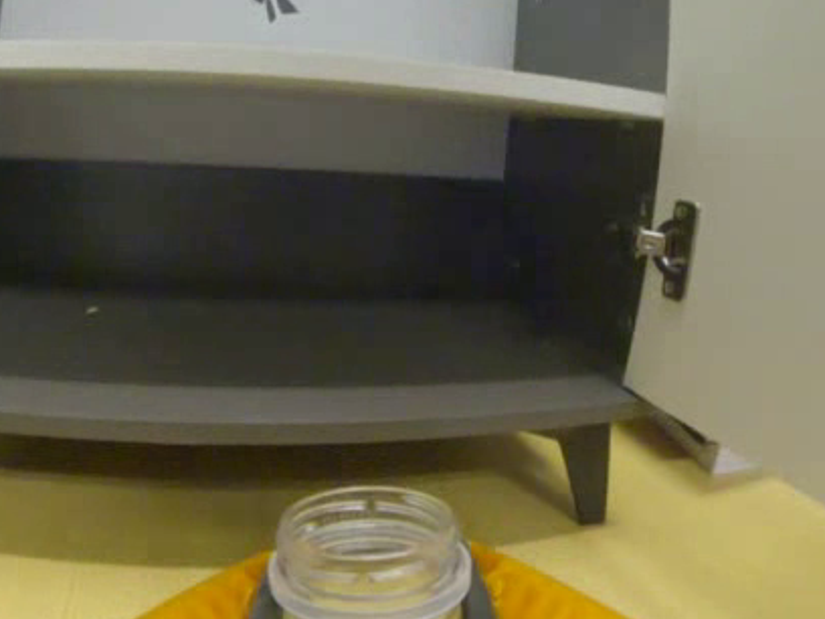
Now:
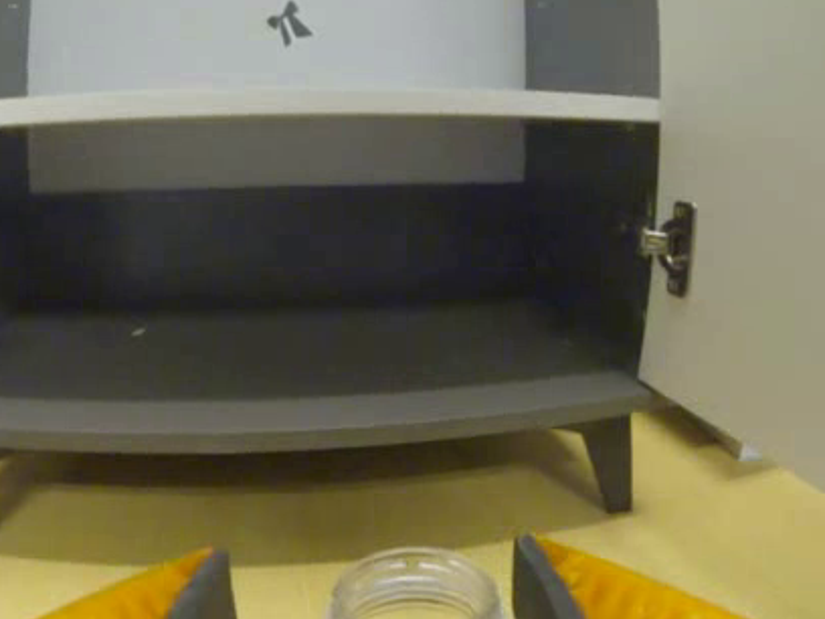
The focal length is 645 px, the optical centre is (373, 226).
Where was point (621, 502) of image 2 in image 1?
[595, 514]
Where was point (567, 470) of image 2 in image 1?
[539, 478]
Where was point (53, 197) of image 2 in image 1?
[12, 162]
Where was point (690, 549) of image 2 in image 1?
[666, 564]
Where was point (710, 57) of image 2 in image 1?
[723, 55]
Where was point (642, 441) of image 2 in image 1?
[618, 452]
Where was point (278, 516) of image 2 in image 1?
[234, 514]
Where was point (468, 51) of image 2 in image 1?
[456, 41]
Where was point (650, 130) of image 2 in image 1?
[651, 127]
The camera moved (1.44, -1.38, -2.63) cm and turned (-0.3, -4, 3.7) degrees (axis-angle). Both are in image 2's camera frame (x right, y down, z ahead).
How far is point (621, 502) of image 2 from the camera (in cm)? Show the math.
In image 1: (595, 514)
Lens distortion: too large to triangulate
Depth ≈ 43.4 cm
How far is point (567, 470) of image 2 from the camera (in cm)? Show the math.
In image 1: (539, 478)
Lens distortion: too large to triangulate
Depth ≈ 50.0 cm
